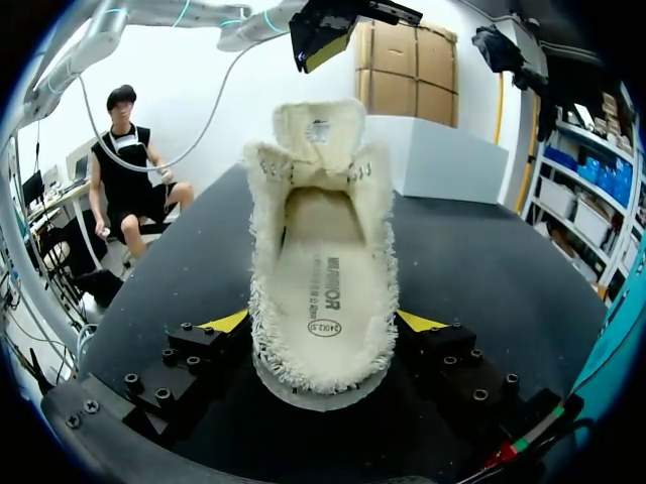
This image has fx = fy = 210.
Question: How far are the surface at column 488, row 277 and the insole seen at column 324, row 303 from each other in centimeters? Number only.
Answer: 17.9

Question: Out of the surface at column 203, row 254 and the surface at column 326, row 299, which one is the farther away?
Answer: surface at column 203, row 254

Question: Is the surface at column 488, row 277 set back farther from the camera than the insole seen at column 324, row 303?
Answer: Yes.

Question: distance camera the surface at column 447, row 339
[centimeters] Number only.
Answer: 6.6

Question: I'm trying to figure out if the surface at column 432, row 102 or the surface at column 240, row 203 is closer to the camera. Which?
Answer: surface at column 240, row 203

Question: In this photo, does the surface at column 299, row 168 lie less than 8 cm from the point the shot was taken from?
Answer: No.

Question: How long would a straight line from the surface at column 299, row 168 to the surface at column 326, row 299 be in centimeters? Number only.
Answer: 10.5

